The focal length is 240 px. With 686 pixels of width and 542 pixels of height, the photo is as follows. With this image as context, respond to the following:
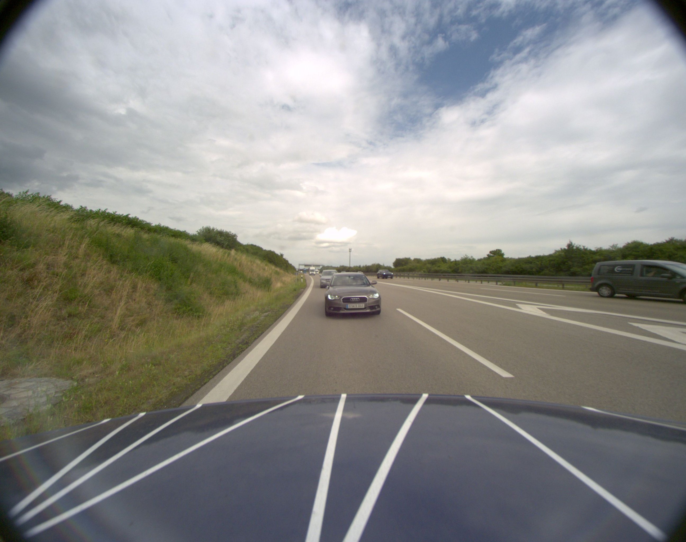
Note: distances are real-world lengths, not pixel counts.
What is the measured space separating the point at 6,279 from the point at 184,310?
4344 millimetres

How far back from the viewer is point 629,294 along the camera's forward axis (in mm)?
10936

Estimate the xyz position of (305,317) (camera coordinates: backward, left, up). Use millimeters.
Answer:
(-8674, 1414, -1587)

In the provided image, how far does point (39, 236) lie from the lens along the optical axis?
8253 mm

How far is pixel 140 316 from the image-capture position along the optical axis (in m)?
7.79

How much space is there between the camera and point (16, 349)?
471 centimetres

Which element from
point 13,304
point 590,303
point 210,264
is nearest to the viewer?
point 13,304

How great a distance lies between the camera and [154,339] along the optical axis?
6.92 metres

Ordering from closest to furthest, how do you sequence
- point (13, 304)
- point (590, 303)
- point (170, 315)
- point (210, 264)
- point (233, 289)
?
point (13, 304), point (170, 315), point (590, 303), point (233, 289), point (210, 264)

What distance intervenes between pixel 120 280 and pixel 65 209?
19828 mm

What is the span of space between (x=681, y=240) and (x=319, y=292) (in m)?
41.7

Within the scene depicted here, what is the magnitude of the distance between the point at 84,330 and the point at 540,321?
12.4 metres

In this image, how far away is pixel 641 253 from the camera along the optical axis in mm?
28686

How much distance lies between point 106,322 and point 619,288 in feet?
65.4

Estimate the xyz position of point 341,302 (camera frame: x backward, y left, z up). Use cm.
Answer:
(-740, 9, -88)

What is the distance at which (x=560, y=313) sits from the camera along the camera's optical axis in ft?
27.1

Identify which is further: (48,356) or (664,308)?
(664,308)

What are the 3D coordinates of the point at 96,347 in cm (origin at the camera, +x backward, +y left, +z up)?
(-536, 552, -164)

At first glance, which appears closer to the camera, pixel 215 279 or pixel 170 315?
pixel 170 315

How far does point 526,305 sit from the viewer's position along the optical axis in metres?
10.1

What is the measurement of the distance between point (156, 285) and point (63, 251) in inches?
115

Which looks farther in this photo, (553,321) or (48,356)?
(553,321)

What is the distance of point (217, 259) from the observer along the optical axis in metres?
20.5
